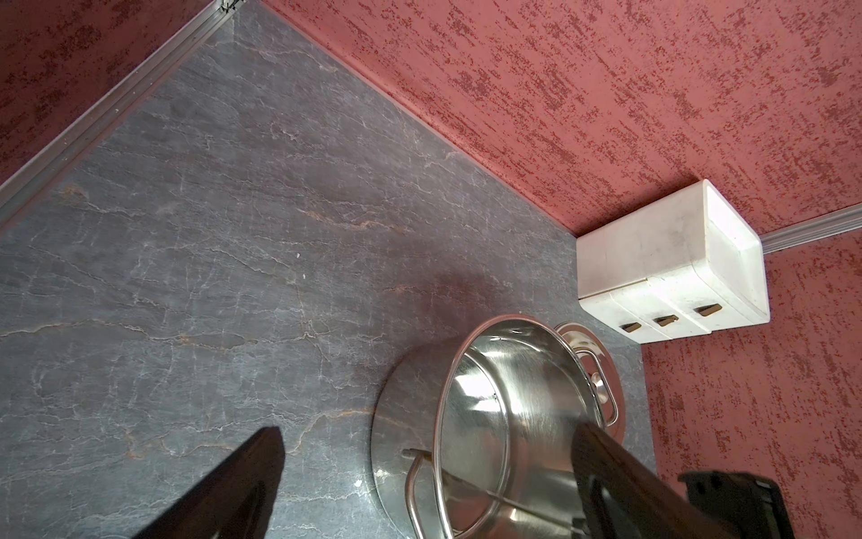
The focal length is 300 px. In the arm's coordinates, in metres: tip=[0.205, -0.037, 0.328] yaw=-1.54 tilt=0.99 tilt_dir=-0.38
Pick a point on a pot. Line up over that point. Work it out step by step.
Pot: pixel (486, 399)
Where the gripper would land: (282, 414)
Gap right in the picture ≈ 0.307 m
Gap up in the picture ≈ 0.016 m
Picture right, in the arm's axes = (cos(yaw), sin(yaw)) = (cos(-1.54), sin(-1.54)) = (0.031, -1.000)
Picture up, in the arm's axes = (-sin(yaw), cos(yaw)) = (1.000, 0.031)
Move = gap right · picture right + gap up · picture up = 0.307 · (0.031, -1.000) + 0.016 · (1.000, 0.031) = (0.026, -0.307) m
Target = tip + move = (0.205, -0.037) + (0.026, -0.307) = (0.231, -0.344) m
Length of the move = √(0.026² + (-0.307)²) = 0.308 m
Lined up before the move (within 0.02 m)? 0.308 ≥ 0.02, so no
